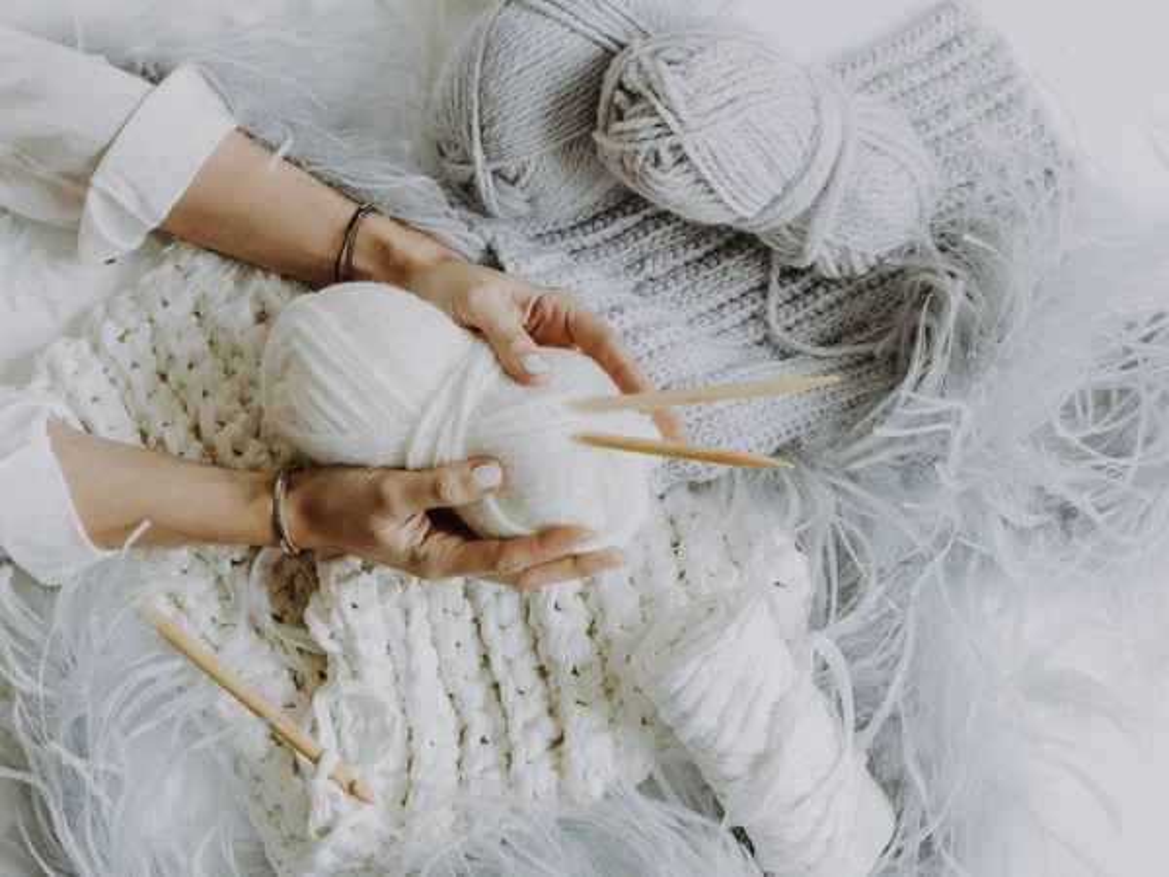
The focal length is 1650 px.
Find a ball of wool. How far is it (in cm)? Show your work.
Pixel: (451, 412)
Endpoints: (271, 338), (649, 494)
Span in pixels = √((649 − 271)² + (494 − 338)²) = 409 px
True span ≈ 25.1 cm
Depth = focal length × true span ÷ span in pixels = 1650 × 25.1 ÷ 409 = 101.3 cm
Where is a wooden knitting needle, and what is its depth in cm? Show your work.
Pixel: (696, 394)
Endpoints: (569, 408), (838, 381)
Span in pixels = √((838 − 569)² + (408 − 381)²) = 270 px
True span ≈ 15.7 cm
Depth = focal length × true span ÷ span in pixels = 1650 × 15.7 ÷ 270 = 95.9 cm
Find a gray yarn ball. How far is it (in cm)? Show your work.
Pixel: (764, 149)
Endpoints: (604, 82), (928, 219)
Span in pixels = √((928 − 604)² + (219 − 82)²) = 352 px
True span ≈ 22.5 cm
Depth = focal length × true span ÷ span in pixels = 1650 × 22.5 ÷ 352 = 105.5 cm
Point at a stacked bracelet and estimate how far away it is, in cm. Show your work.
Pixel: (281, 513)
Endpoints: (281, 472), (289, 556)
Span in pixels = √((289 − 281)² + (556 − 472)²) = 84 px
True span ≈ 5.7 cm
Depth = focal length × true span ÷ span in pixels = 1650 × 5.7 ÷ 84 = 112.0 cm
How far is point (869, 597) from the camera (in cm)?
113.1
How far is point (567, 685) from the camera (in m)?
1.124
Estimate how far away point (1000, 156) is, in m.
1.123
